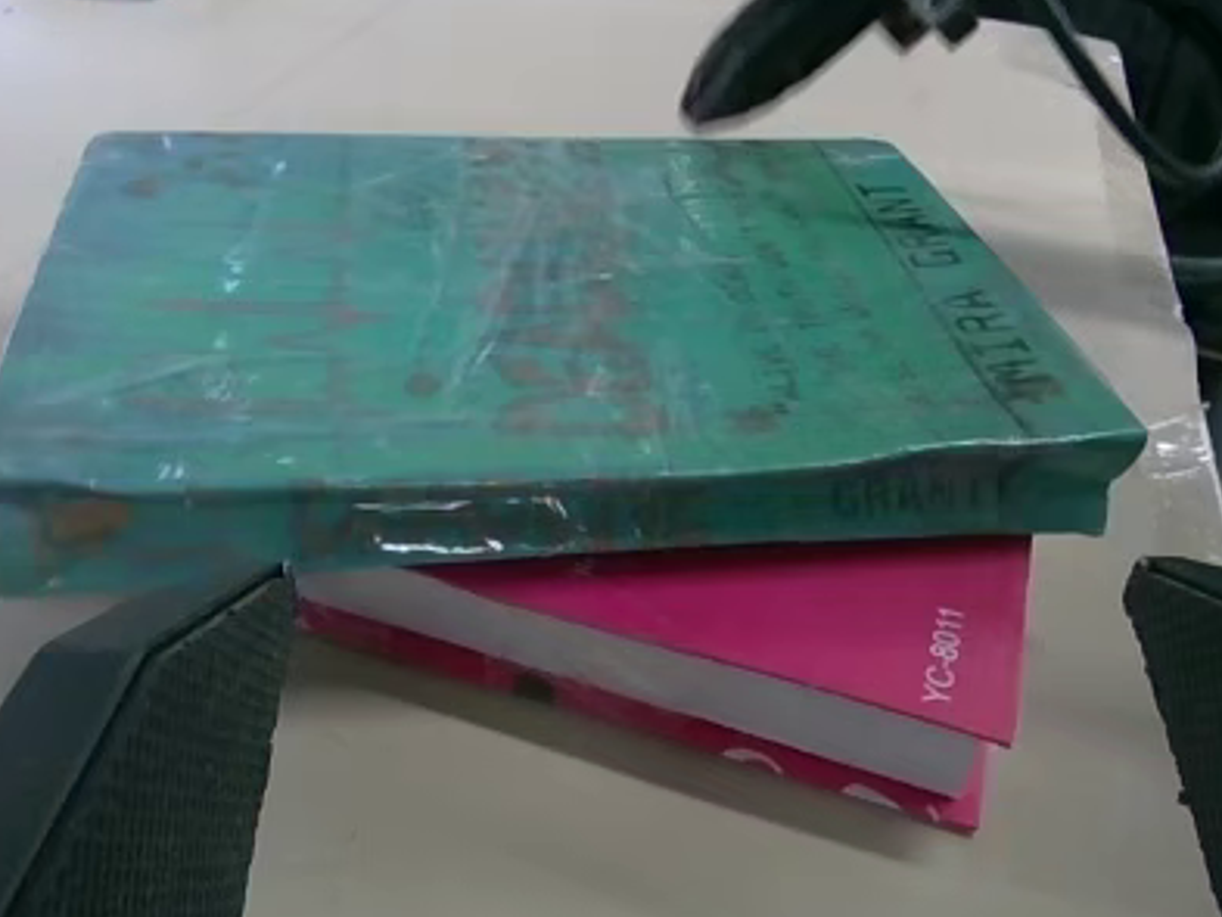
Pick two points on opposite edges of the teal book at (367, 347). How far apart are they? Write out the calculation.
Actual size ≈ 23.5 cm
Endpoints: (1, 369), (1041, 308)
Size in the image = √((1041 − 1)² + (369 − 308)²) = 1042 px
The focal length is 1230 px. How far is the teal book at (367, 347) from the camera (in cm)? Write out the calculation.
Distance = focal length × actual size ÷ size in the image = 1230 × 23.5 ÷ 1042 = 27.7 cm
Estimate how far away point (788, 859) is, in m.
0.229
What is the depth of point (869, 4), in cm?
35.4
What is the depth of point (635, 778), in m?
0.240
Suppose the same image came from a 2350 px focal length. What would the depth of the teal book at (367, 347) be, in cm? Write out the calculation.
Distance = focal length × actual size ÷ size in the image = 2350 × 23.5 ÷ 1042 = 53.0 cm
